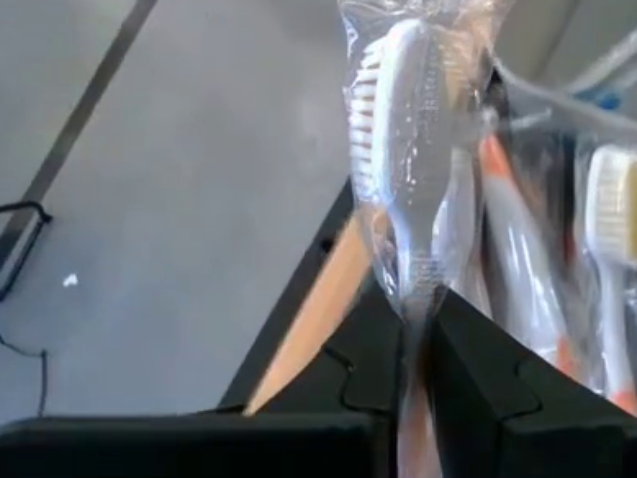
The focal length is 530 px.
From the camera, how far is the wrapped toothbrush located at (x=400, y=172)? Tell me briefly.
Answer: About 9.8 cm from the camera.
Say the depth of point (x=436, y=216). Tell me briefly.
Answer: Around 10.0 cm.
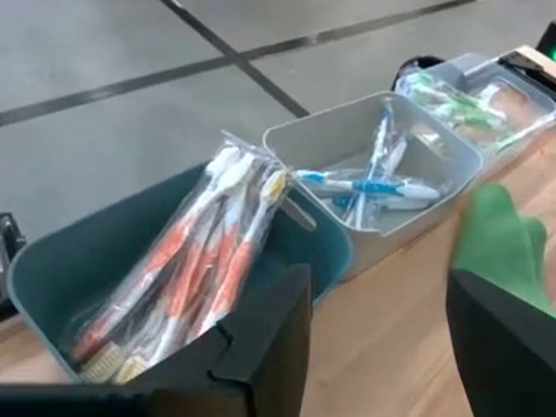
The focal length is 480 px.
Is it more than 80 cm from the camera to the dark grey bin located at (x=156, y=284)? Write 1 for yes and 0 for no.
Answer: 0
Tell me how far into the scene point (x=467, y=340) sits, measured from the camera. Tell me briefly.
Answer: 8.7 cm or so.
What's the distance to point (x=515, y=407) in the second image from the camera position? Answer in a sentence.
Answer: The depth is 6.9 cm.
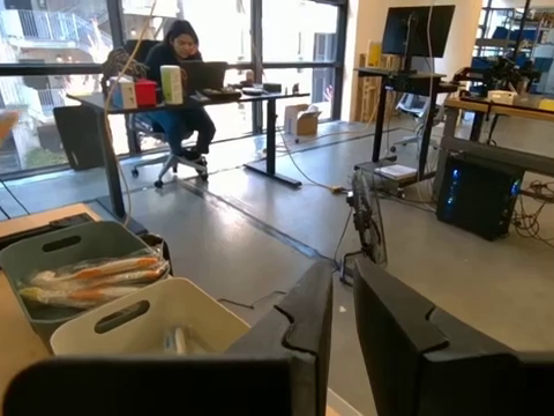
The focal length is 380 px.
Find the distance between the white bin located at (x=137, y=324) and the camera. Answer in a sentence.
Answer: The camera is 41.5 cm from the white bin located at (x=137, y=324).
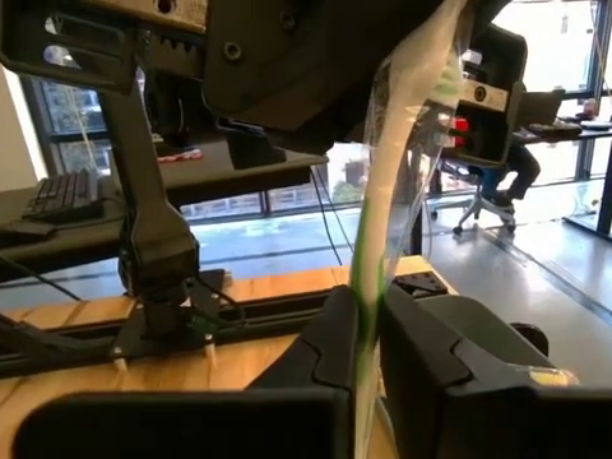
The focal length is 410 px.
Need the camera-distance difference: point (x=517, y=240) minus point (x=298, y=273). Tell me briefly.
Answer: Just about 212.6 cm.
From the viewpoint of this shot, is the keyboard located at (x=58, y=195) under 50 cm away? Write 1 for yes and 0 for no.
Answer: 0
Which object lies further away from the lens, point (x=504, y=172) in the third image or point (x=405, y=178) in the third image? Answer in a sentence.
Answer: Point (x=405, y=178) in the third image is more distant.
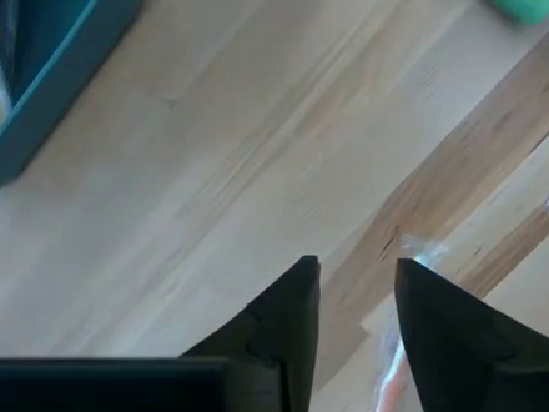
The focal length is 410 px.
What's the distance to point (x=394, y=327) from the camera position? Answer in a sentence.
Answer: Its depth is about 24.8 cm.
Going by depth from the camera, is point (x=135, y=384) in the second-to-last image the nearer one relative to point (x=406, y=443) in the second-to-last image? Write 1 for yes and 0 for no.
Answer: 0
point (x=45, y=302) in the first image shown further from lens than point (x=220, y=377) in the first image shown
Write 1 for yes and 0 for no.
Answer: 1
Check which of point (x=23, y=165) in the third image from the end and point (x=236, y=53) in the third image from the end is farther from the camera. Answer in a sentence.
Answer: I'd go with point (x=236, y=53) in the third image from the end.
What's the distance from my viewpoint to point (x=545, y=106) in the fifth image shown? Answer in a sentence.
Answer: It's about 22.5 cm away.
